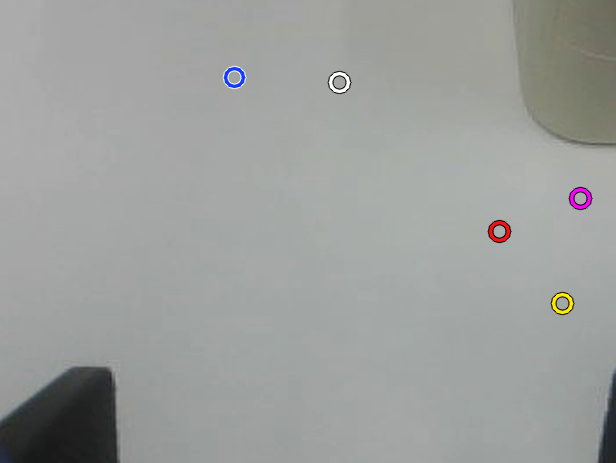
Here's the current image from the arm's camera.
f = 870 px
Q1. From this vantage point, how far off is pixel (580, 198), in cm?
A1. 38.4 cm.

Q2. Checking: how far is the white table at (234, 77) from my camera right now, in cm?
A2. 43.1 cm.

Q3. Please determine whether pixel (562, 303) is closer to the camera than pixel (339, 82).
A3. Yes.

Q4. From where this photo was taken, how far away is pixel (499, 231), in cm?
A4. 37.8 cm.

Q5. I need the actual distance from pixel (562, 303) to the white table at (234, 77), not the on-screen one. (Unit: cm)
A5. 19.1 cm.

